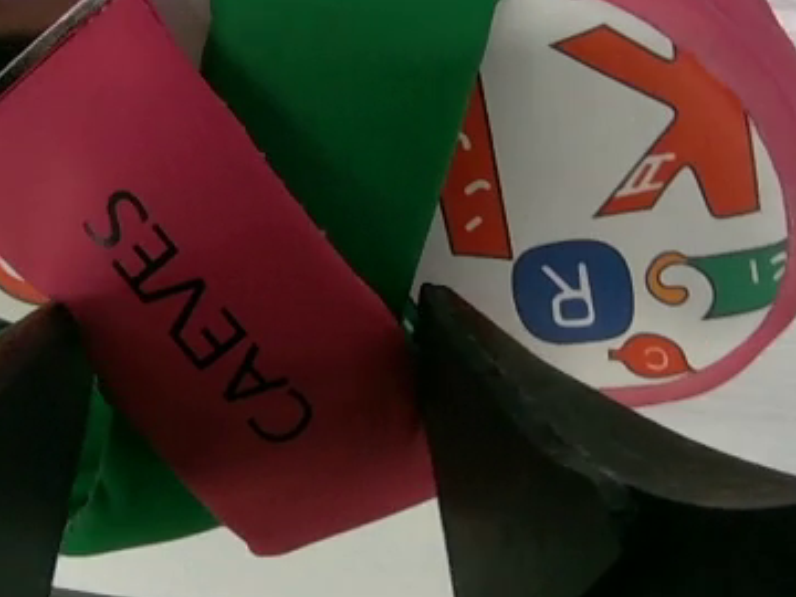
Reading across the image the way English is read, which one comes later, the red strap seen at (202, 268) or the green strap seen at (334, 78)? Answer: the green strap
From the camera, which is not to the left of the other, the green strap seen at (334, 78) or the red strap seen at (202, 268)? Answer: the green strap
